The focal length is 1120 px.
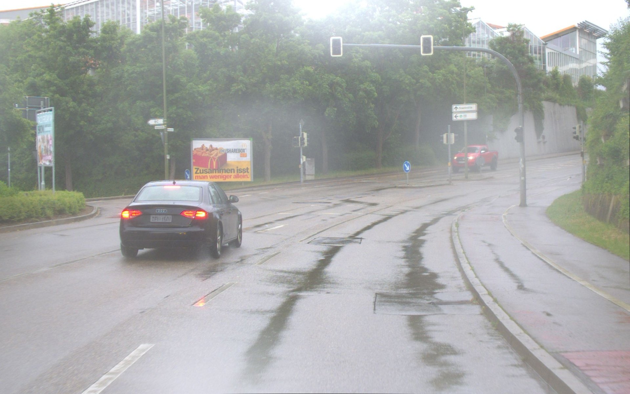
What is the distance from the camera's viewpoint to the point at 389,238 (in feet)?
84.0

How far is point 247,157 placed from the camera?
69.3m

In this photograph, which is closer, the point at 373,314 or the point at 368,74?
the point at 373,314

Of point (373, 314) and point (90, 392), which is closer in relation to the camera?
point (90, 392)

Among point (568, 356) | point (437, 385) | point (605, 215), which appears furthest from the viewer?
point (605, 215)

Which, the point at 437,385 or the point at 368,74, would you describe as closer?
the point at 437,385

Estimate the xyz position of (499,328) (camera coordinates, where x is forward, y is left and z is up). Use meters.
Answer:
(11.44, -1.90, -1.36)

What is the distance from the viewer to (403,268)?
18.7 m

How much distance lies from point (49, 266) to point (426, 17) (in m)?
63.2

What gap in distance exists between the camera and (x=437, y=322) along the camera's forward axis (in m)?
12.0

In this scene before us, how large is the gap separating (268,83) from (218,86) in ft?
10.8

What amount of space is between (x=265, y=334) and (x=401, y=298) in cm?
361

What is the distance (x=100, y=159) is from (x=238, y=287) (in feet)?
183

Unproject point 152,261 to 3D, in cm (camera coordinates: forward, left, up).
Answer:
(1928, 276, -117)

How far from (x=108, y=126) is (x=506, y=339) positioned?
58.1 meters

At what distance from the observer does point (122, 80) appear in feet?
229

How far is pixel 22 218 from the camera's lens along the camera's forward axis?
2997cm

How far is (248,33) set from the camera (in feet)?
230

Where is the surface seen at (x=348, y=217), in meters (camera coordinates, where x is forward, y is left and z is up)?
(34.85, -1.11, -0.77)

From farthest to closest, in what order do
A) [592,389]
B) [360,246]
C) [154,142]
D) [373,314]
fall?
[154,142]
[360,246]
[373,314]
[592,389]

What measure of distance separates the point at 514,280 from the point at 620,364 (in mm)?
6926

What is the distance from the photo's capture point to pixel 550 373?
858cm

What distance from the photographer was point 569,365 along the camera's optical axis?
28.2ft
